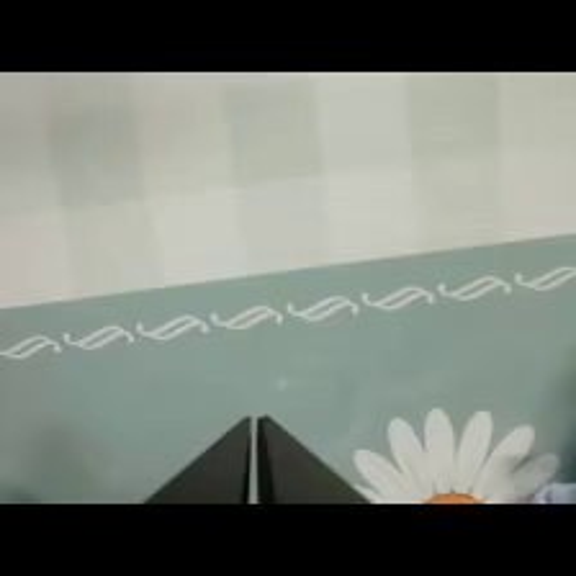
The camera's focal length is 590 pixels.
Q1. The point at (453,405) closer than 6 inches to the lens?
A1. no

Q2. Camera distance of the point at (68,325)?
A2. 28.2 centimeters

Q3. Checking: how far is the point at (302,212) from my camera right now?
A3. 27.4 centimeters

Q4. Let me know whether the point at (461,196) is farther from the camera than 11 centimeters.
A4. yes

